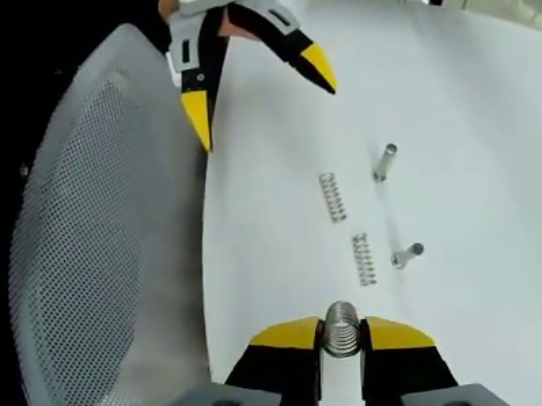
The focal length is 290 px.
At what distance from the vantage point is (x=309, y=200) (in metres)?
0.30

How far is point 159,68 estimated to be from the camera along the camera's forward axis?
1.000ft

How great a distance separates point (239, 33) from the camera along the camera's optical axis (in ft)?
0.91

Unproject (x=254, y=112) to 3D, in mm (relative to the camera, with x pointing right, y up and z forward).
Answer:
(-24, 116, 360)

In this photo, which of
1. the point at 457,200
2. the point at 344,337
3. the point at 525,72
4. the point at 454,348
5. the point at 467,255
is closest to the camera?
the point at 344,337

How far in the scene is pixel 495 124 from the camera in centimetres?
31.0

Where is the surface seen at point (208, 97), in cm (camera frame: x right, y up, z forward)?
(-5.1, 8.1, 21.1)

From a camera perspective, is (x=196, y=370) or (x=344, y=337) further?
(x=196, y=370)

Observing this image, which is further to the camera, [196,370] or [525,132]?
[525,132]

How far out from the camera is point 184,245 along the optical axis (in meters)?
0.32

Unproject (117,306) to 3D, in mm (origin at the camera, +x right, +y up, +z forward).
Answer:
(-146, -93, 227)

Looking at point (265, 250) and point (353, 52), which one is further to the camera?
point (353, 52)

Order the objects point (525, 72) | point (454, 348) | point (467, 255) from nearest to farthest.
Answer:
point (454, 348)
point (467, 255)
point (525, 72)

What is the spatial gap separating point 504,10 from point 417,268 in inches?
120.69

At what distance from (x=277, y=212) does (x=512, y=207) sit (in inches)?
11.38

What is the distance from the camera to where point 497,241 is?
0.25 m

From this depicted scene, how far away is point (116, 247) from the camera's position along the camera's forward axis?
0.25m

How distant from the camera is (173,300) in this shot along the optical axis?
0.28m

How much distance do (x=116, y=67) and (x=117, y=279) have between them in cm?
20.9

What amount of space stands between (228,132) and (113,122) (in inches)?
5.78

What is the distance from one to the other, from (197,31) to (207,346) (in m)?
0.29

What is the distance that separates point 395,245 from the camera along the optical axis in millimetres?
271

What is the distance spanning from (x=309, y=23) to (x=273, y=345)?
0.50 meters
